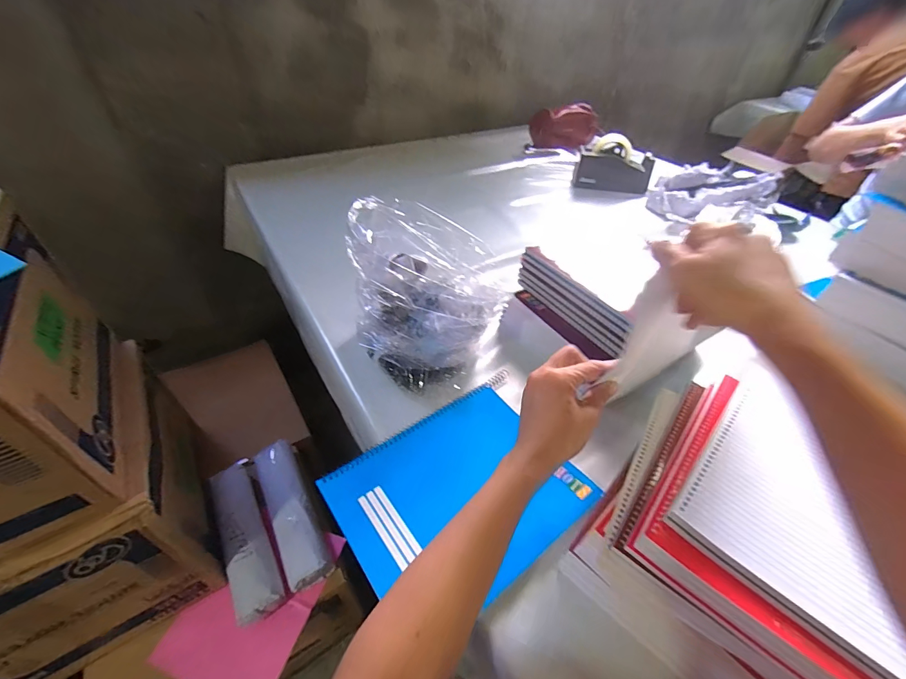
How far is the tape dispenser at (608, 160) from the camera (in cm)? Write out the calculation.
Opposite edges: (575, 165), (654, 165)
Physical span: about 21.6 cm
Span in pixels = 654 - 575 = 79 px
Focal length: about 390 px
Distance = focal length * physical span / span in pixels = 390 * 21.6 / 79 = 106.6 cm
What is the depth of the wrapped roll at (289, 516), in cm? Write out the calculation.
Opposite edges: (269, 445), (314, 583)
Physical span: about 29.1 cm
Span in pixels = sqrt((314 - 269)^2 + (583 - 445)^2) = 145 px
Distance = focal length * physical span / span in pixels = 390 * 29.1 / 145 = 78.3 cm
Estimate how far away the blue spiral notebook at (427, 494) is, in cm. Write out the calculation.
Opposite edges: (373, 592), (580, 470)
Physical span: about 27.0 cm
Span in pixels = sqrt((580 - 373)^2 + (592 - 470)^2) = 240 px
Distance = focal length * physical span / span in pixels = 390 * 27.0 / 240 = 43.9 cm
